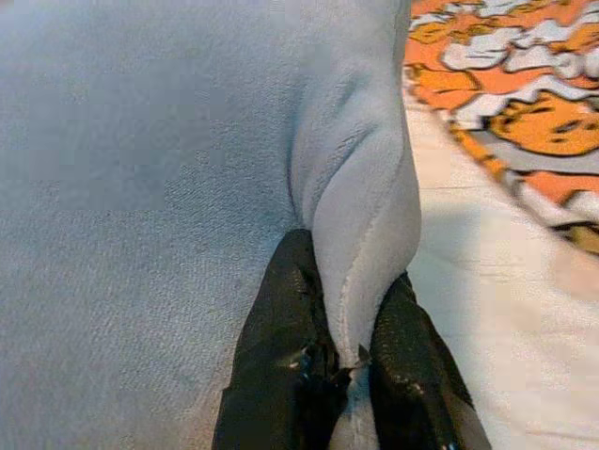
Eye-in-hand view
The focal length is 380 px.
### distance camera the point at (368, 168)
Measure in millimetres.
Roughly 81 millimetres

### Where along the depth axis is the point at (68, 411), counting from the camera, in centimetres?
Roughly 8 centimetres

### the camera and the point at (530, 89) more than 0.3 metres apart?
Yep

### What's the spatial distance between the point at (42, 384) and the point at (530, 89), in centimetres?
Roughly 54 centimetres

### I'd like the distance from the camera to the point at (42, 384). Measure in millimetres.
Roughly 80 millimetres

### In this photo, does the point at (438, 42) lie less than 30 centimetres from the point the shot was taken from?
Nope

